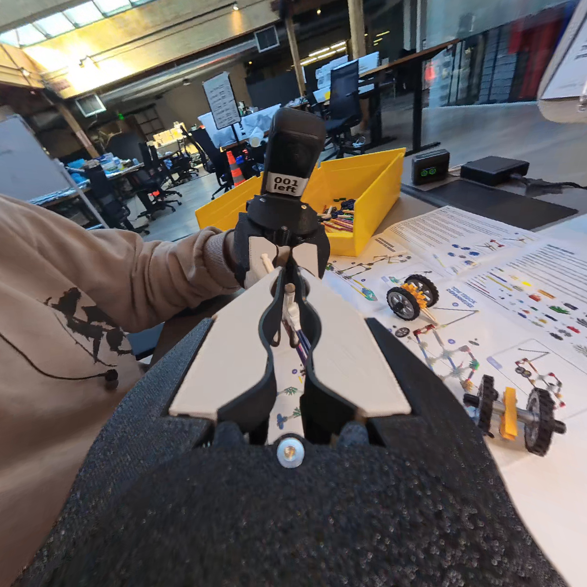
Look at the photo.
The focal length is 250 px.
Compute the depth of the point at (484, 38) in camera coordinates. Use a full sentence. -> From the lens, the point at (484, 38) is about 149.9 in away.
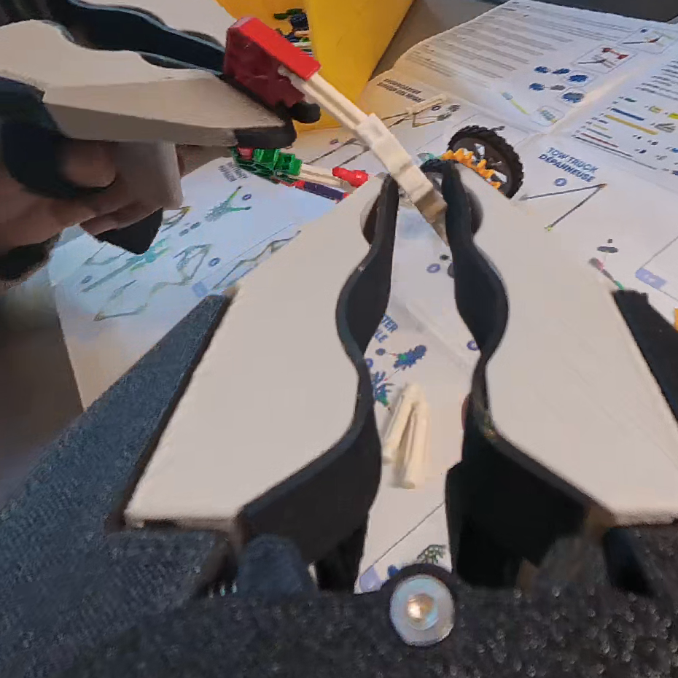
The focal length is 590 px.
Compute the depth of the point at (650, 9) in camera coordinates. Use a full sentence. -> From the lens, the point at (650, 9) is about 15.2 in away.
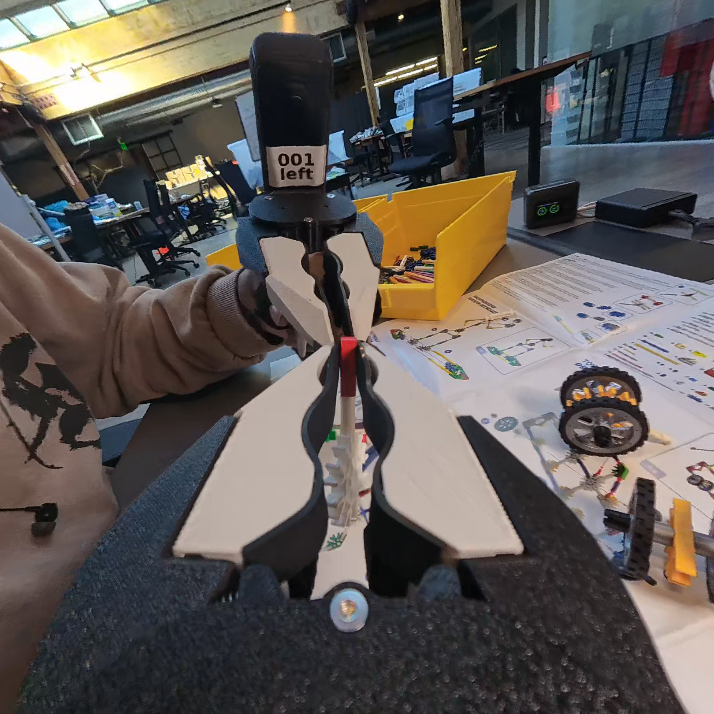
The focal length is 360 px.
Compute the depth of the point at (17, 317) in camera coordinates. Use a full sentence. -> From the lens, the point at (17, 317) is about 12.5 in away.
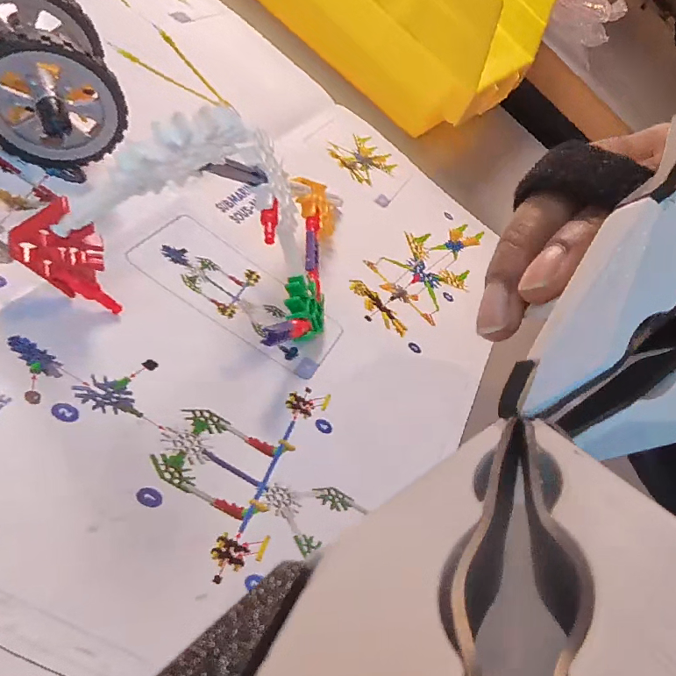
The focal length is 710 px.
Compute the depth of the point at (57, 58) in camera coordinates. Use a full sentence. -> From the lens, the point at (57, 58) is about 11.2 in away.
